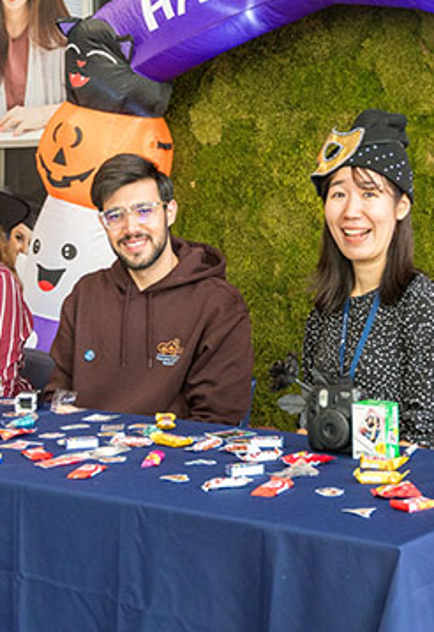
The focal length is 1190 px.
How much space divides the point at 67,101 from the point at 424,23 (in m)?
1.26

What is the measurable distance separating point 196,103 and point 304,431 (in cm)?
242

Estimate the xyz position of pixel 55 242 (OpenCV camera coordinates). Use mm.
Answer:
(-573, -260, 4239)

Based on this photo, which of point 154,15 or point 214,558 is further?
point 154,15

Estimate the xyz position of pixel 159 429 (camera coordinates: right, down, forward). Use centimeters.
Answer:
(-11, 23, 240)

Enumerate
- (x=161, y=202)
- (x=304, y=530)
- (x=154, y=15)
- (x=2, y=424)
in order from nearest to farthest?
(x=304, y=530) → (x=2, y=424) → (x=161, y=202) → (x=154, y=15)

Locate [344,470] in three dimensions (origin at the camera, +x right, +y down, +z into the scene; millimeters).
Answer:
(214, 258, 1994)

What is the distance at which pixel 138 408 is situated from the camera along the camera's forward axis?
295 centimetres

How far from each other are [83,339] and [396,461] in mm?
1274

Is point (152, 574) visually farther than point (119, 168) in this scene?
No

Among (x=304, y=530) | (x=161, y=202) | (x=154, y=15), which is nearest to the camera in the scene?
(x=304, y=530)

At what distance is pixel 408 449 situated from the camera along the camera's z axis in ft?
6.97

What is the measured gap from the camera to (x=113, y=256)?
413 centimetres

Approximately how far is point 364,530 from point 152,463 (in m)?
0.55

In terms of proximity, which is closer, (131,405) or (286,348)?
(131,405)

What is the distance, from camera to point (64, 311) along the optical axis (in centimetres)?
316

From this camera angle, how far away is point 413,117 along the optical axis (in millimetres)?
3976

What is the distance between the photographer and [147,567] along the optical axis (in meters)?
1.77

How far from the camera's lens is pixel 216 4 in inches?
150

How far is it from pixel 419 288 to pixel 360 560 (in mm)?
1106

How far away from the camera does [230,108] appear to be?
442cm

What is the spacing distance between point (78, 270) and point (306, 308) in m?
0.82

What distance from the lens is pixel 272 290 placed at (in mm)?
4370
